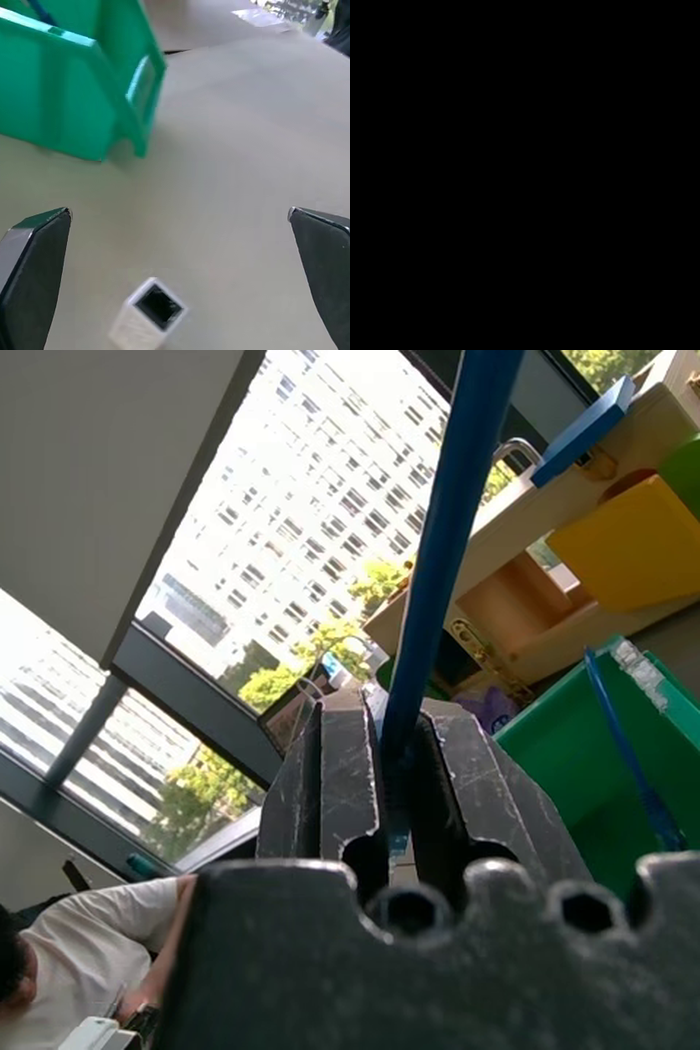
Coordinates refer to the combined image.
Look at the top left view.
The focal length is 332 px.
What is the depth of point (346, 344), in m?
0.075
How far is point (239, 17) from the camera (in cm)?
45.2
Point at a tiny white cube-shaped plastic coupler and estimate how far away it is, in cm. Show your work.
Pixel: (148, 320)
Endpoints: (123, 303), (166, 337)
Size in pixels = √((166 - 123)² + (337 - 303)²) = 55 px
True size ≈ 2.0 cm
Depth = focal length · true size / size in pixels = 332 · 2.0 / 55 = 12.1 cm
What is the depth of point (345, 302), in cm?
7.6
